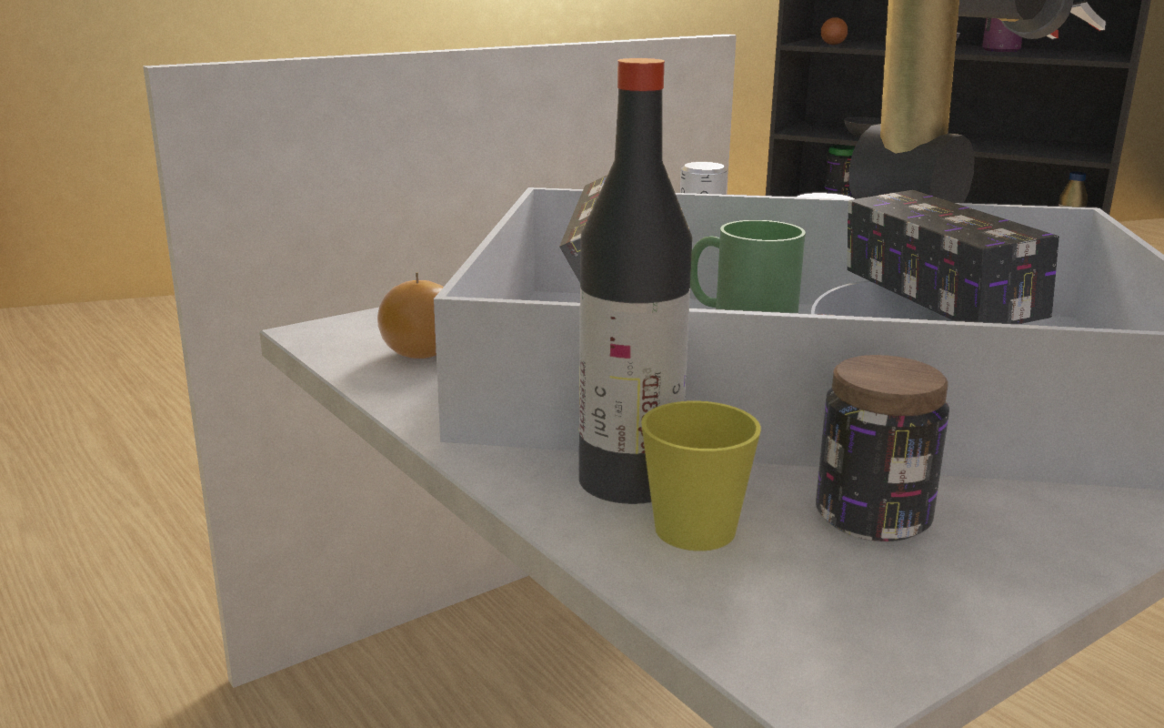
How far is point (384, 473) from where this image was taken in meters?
1.535

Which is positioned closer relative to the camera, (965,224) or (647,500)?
(647,500)

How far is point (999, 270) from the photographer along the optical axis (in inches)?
33.82

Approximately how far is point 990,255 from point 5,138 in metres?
2.811

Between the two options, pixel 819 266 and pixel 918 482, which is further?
pixel 819 266

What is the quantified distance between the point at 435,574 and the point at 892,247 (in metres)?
0.952

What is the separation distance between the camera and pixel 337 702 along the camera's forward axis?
1.469 m

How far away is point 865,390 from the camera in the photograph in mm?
679

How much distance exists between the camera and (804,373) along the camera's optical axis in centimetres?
78.7

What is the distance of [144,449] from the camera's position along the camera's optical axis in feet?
7.197

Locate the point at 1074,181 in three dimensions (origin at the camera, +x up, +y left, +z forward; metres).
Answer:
(0.369, -0.997, 2.153)

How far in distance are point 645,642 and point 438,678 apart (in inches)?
38.28

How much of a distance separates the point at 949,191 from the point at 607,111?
570mm

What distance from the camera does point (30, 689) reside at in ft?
4.883

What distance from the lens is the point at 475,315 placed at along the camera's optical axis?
80.5 centimetres

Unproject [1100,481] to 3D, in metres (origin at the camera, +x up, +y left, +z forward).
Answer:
(-0.087, -0.384, 0.787)

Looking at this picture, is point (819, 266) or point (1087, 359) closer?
point (1087, 359)
